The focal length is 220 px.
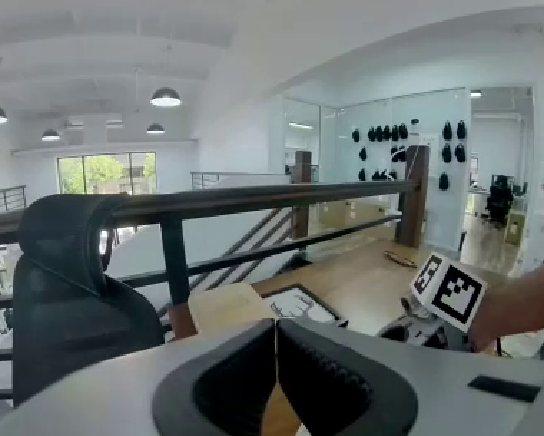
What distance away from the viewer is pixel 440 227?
275.1 centimetres

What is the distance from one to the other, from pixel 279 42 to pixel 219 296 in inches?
120.09

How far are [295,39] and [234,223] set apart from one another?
7.366 feet

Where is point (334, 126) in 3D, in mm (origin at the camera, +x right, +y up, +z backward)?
(1269, 1852, -4099)

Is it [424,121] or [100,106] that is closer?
[424,121]

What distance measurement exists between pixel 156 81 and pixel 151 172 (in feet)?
9.063

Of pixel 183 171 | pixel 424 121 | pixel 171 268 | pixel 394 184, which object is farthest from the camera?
pixel 183 171

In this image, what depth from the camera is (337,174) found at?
4.275m

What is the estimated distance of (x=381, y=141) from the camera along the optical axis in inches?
131.92

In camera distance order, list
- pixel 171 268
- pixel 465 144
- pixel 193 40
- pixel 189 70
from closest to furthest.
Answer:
pixel 171 268 < pixel 465 144 < pixel 193 40 < pixel 189 70

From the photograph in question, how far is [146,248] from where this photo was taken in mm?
1807

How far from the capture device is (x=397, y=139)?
311.1 cm

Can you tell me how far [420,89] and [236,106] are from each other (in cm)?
310.3

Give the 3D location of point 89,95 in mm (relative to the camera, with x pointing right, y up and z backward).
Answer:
(-4647, 3104, -4042)

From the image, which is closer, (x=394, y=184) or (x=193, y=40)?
(x=394, y=184)

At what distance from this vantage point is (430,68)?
2150 millimetres

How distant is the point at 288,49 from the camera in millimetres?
2220

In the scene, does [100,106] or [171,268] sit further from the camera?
[100,106]

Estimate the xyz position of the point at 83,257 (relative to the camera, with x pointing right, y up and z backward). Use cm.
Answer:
(-26.7, -5.7, -24.7)

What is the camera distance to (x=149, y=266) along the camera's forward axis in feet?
5.726

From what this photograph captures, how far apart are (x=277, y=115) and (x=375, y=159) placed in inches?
73.87

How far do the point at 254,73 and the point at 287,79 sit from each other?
2.932 feet

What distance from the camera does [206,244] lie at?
6.589 ft
